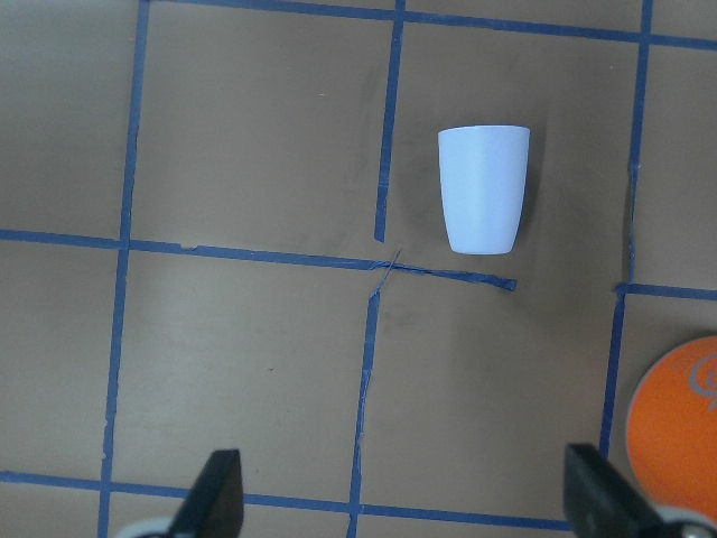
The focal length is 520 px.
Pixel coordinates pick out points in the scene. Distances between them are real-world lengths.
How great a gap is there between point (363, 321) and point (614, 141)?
11.61 inches

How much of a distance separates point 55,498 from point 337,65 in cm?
50.2

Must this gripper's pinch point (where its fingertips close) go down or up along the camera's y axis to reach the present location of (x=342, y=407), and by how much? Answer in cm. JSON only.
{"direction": "down", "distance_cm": 7.5}

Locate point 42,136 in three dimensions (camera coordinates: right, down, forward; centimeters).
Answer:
(-30.4, -12.9, 49.6)

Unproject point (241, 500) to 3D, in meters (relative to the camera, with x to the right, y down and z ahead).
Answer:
(-0.034, 0.066, 0.149)

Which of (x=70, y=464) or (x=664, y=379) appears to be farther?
(x=70, y=464)

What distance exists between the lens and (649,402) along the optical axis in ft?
1.537

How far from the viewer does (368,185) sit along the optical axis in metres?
0.498

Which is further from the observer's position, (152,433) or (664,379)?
(152,433)

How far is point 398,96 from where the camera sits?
0.495 m

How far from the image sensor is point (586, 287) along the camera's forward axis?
0.500m

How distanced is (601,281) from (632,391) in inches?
4.38

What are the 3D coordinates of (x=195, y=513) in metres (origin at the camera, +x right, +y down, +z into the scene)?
(-0.036, 0.053, 0.113)

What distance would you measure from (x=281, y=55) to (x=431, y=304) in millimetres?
277

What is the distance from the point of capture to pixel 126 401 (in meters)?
0.504

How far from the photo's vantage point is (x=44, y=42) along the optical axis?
49.3 centimetres

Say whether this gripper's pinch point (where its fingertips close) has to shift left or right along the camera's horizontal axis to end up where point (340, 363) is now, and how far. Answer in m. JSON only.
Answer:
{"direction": "left", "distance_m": 0.031}

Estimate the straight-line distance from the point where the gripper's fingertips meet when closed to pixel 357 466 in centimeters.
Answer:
37.0

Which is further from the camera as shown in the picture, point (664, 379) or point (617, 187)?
point (617, 187)

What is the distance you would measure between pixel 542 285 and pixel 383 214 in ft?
0.550

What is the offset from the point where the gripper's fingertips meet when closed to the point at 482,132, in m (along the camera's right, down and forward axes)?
(0.089, -0.172, 0.269)

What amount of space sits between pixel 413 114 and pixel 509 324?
221 millimetres

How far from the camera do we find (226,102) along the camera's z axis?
19.48 inches

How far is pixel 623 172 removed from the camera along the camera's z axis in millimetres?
497

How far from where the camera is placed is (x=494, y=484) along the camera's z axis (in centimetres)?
50.6
